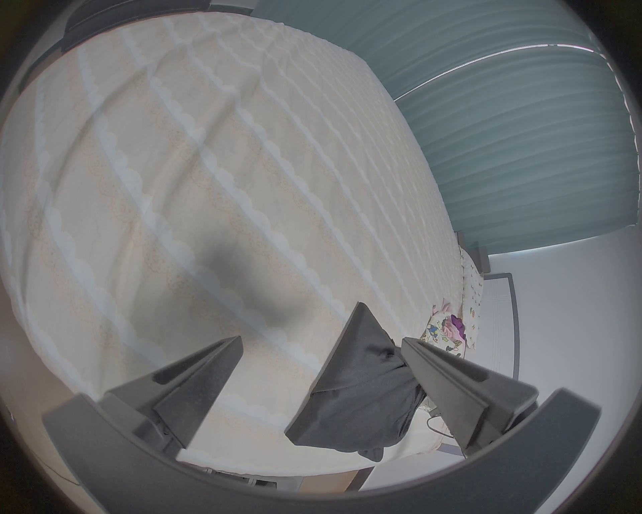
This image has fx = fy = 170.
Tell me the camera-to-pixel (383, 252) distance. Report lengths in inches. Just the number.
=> 12.5
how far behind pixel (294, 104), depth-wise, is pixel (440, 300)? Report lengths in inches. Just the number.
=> 14.3
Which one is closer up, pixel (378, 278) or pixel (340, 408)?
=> pixel (340, 408)
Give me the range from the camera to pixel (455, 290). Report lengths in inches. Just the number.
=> 33.5
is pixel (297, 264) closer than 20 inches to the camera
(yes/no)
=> yes
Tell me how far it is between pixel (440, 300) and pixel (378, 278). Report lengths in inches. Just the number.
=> 19.1
